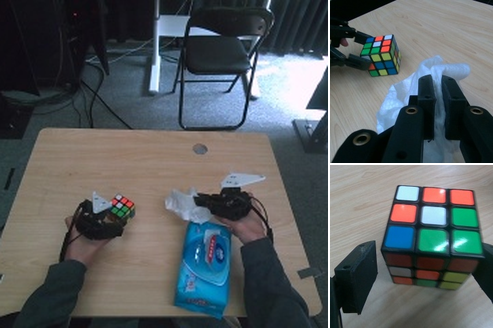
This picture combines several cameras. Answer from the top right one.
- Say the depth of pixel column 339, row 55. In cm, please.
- 24.0 cm
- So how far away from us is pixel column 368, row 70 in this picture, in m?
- 0.290 m
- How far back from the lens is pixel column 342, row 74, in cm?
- 33.1 cm
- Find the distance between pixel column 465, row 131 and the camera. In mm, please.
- 72 mm
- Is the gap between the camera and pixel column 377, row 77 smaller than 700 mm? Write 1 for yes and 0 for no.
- 1
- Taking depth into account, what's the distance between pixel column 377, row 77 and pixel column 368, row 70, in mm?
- 23 mm
